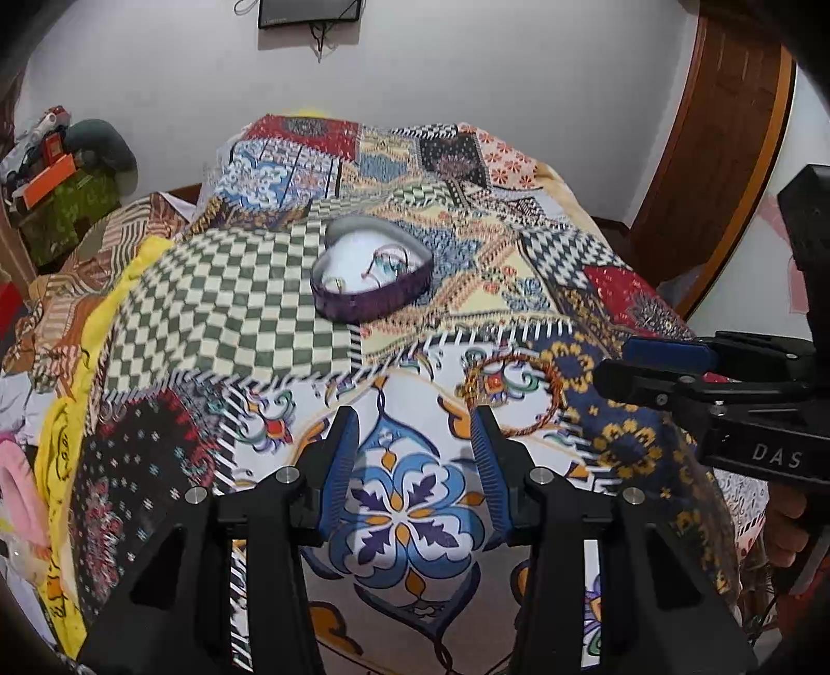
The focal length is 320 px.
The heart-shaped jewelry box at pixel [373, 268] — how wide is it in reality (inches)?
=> About 3.7in
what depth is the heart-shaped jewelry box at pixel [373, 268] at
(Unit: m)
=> About 0.252m
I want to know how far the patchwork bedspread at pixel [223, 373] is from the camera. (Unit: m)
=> About 0.187m
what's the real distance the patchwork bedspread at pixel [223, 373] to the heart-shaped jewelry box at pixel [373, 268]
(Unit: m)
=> About 0.141m
